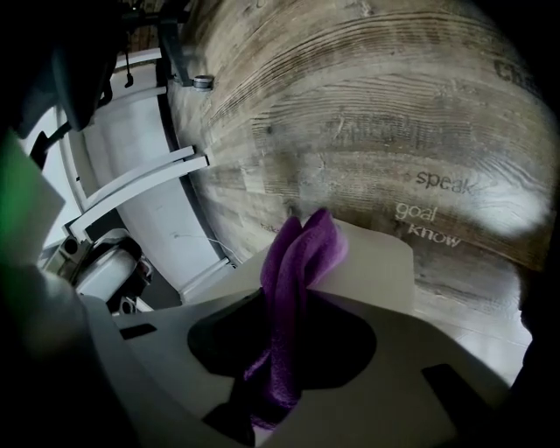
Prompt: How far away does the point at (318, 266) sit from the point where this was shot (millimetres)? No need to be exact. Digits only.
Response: 104

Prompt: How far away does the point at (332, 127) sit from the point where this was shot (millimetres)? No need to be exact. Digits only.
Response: 163

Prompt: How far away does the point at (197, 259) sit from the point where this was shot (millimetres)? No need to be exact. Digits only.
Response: 1342

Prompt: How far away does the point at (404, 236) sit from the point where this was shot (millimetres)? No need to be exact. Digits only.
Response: 161

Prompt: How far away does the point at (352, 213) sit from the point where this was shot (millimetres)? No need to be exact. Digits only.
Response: 213

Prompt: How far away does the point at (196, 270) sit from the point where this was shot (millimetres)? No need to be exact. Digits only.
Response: 1357

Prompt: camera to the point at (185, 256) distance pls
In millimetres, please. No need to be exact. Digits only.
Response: 1239

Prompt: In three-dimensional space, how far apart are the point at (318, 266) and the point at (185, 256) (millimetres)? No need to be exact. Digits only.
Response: 1595

